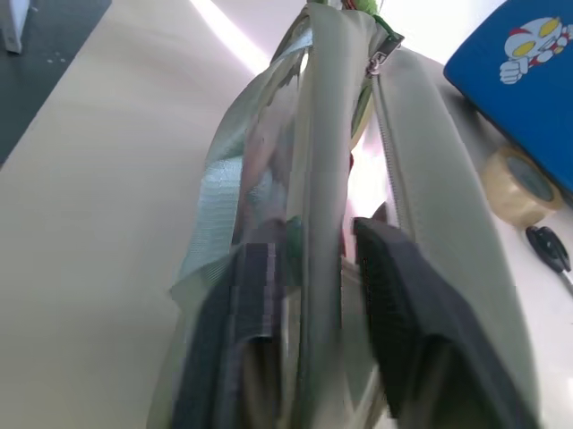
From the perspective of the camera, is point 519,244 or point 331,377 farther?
point 519,244

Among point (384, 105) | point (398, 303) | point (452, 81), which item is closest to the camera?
point (398, 303)

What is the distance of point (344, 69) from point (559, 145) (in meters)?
0.422

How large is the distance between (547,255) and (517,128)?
0.550 feet

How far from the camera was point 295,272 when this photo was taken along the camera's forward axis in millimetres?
82

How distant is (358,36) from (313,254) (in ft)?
0.369

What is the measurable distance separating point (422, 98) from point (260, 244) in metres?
0.108

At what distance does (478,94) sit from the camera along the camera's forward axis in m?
0.523

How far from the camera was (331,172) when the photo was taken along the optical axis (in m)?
0.106

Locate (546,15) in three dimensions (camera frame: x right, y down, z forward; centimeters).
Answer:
(37.0, -27.6, 49.6)

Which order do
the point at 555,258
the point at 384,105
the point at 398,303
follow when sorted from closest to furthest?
the point at 398,303, the point at 384,105, the point at 555,258

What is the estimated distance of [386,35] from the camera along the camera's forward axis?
0.166 metres

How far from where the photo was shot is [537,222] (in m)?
0.450

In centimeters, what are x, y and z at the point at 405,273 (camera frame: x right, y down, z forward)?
(2.4, 1.2, 7.0)

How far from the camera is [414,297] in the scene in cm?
6.5

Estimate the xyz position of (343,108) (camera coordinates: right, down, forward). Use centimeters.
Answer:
(2.0, -3.5, 12.0)

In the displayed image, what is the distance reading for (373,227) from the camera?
91 mm

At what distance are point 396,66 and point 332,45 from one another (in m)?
0.043

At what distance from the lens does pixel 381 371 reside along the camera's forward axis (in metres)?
0.074

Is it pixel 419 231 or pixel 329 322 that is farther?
pixel 419 231

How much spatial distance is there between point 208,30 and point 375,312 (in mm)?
418

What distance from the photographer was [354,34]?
0.488 feet

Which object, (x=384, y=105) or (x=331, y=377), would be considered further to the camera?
(x=384, y=105)
